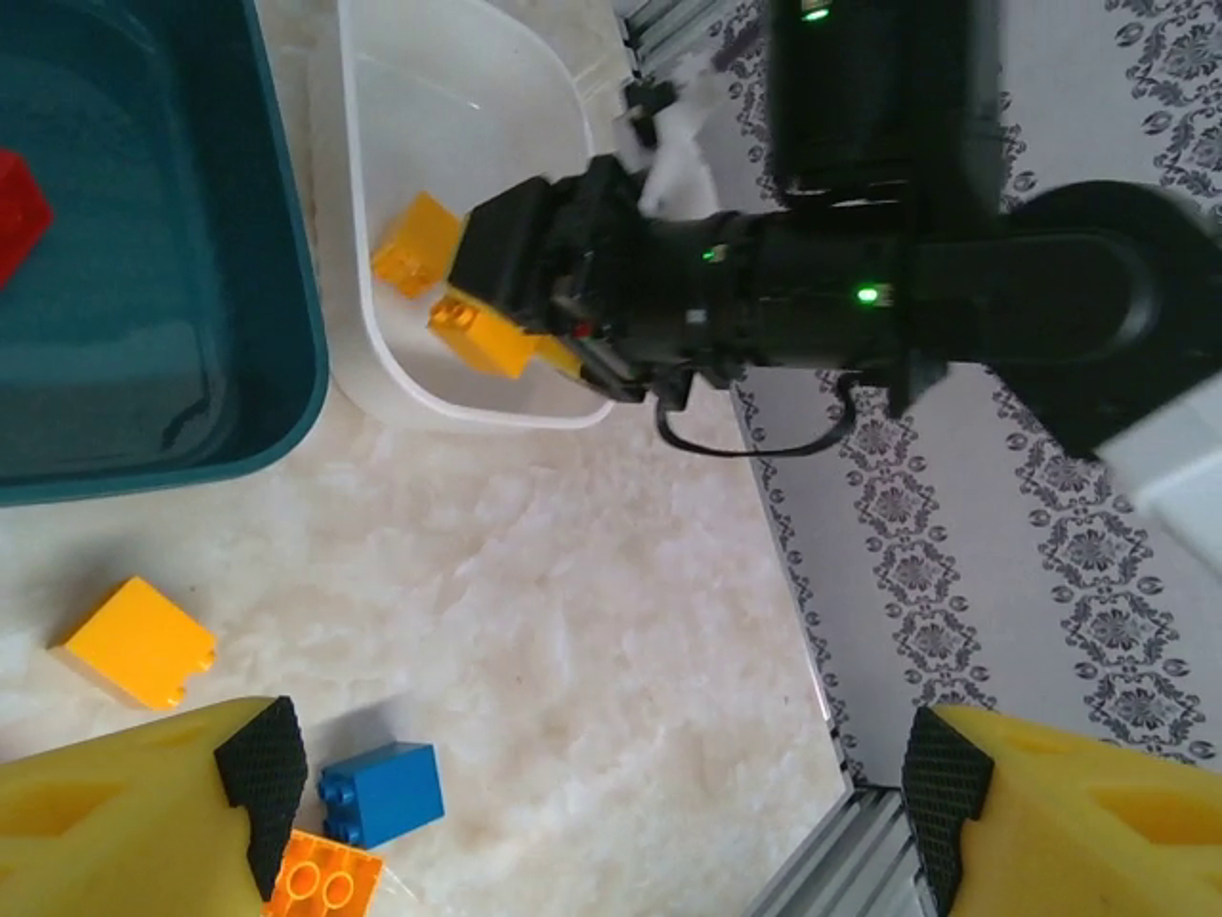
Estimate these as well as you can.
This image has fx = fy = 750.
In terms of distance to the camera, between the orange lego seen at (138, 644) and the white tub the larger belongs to the white tub.
